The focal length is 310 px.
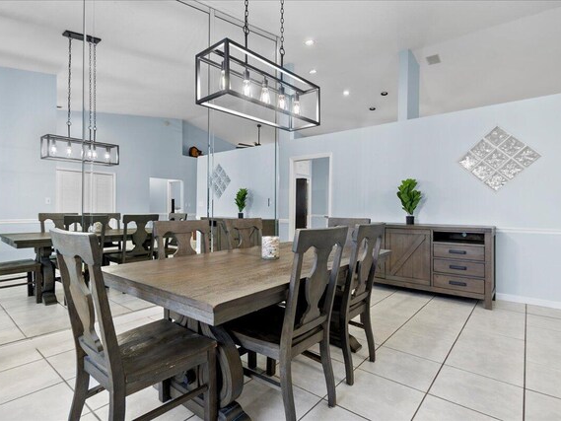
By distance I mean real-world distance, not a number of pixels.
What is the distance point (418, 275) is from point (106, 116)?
153 inches

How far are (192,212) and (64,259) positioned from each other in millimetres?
2069

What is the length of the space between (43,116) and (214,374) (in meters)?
2.40

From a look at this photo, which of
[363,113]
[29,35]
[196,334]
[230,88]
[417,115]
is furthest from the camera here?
[363,113]

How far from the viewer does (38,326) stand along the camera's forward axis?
2.61 meters

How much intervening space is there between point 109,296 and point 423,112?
7.06 m

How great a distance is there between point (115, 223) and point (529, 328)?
397 cm

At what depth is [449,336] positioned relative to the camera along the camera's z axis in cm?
276

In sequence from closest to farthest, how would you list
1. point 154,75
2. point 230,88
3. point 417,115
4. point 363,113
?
point 230,88 → point 154,75 → point 417,115 → point 363,113

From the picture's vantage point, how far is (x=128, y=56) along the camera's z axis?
3.34 m

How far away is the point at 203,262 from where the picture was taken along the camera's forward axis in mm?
2079

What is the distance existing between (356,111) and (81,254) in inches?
283

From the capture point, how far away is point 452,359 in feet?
7.72

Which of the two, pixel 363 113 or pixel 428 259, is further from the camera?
pixel 363 113

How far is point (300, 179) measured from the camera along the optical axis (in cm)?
808

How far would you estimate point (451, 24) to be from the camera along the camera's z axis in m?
4.07

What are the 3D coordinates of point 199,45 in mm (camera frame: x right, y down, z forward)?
(-1015, -2057, 3838)

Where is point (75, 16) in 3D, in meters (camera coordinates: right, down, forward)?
(-1.91, -1.81, 2.82)

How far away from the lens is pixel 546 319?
319 centimetres

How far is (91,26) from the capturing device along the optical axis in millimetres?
2907

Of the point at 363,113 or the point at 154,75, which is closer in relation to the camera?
the point at 154,75

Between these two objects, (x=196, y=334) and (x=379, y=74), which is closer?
(x=196, y=334)

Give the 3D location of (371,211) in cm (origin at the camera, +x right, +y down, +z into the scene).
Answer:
(140, 1, 486)
